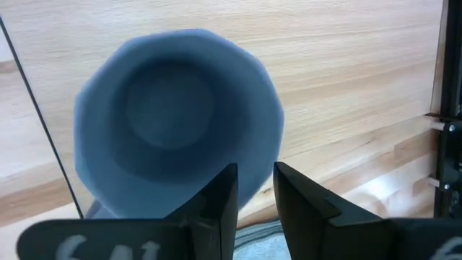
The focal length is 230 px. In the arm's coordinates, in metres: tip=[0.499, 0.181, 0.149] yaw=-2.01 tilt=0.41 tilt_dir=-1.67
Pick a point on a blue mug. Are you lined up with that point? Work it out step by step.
Blue mug: pixel (177, 123)
Spot straight below the gripper: (213, 140)
Error right in the picture ≈ -0.023 m
Error up in the picture ≈ 0.011 m
Picture right, in the arm's axes = (cos(yaw), sin(yaw)) = (cos(-2.01), sin(-2.01)) = (-0.425, -0.905)
Picture up, in the arm's axes = (-sin(yaw), cos(yaw)) = (0.905, -0.425)
Move = error right × picture right + error up × picture up = -0.023 × (-0.425, -0.905) + 0.011 × (0.905, -0.425) = (0.020, 0.016) m
Goal = tip + move = (0.499, 0.181) + (0.020, 0.016) = (0.519, 0.197) m
Distance to move = √(0.020² + 0.016²) = 0.026 m
Lined up (within 0.02 m)? 0.026 ≥ 0.02, so no
